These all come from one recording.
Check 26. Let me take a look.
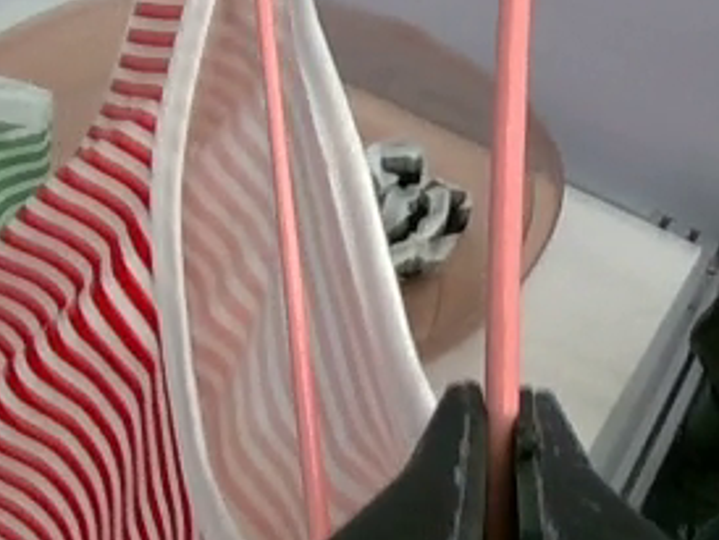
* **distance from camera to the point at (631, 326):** 807 mm
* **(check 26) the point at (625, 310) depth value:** 820 mm
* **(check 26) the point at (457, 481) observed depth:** 102 mm
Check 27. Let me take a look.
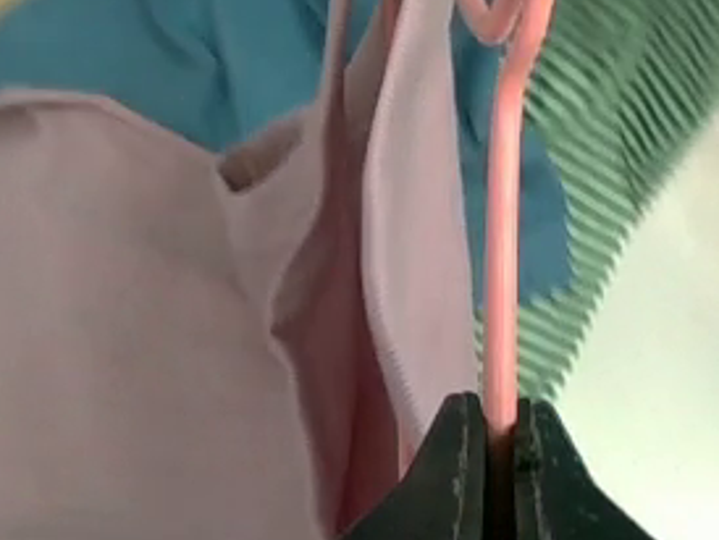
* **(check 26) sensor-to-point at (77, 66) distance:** 842 mm
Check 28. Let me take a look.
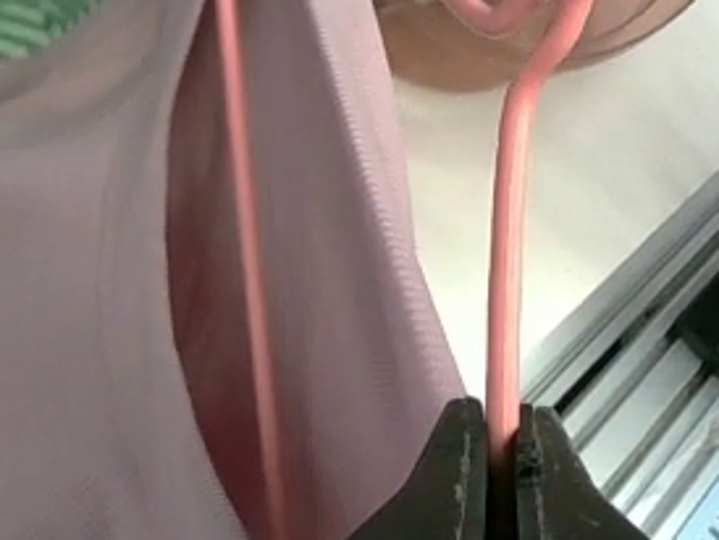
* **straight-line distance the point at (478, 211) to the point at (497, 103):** 85 mm
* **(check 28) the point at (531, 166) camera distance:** 639 mm
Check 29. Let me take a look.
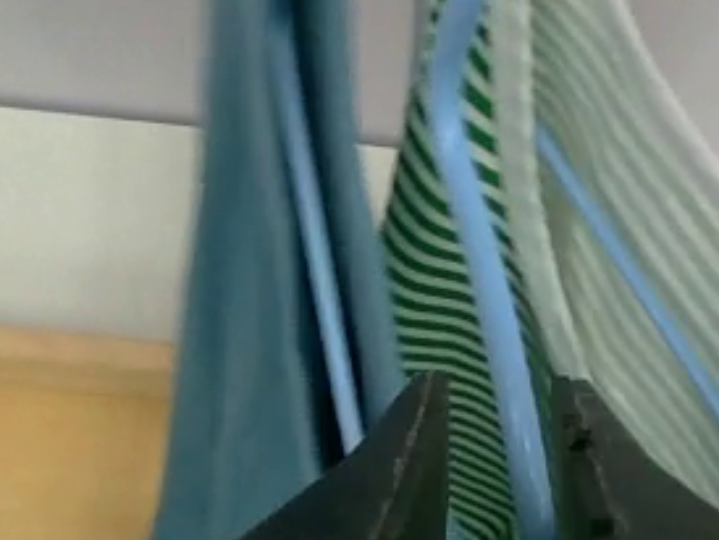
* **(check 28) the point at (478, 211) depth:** 607 mm
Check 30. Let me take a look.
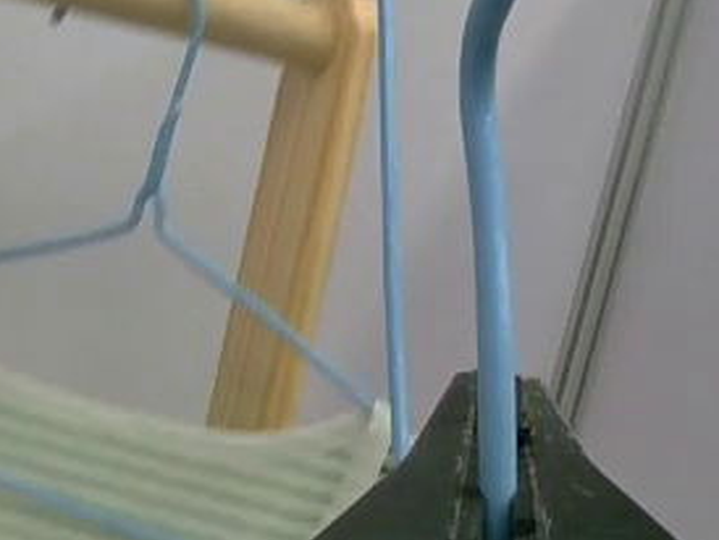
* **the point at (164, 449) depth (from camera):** 417 mm
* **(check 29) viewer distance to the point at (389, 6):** 547 mm
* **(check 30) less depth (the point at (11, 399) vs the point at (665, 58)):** the point at (11, 399)
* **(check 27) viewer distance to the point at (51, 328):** 487 mm
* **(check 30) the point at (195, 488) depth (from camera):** 414 mm
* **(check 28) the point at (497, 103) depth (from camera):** 651 mm
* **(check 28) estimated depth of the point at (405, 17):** 560 mm
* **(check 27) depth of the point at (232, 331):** 491 mm
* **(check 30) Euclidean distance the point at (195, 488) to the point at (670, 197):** 732 mm
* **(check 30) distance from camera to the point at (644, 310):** 1034 mm
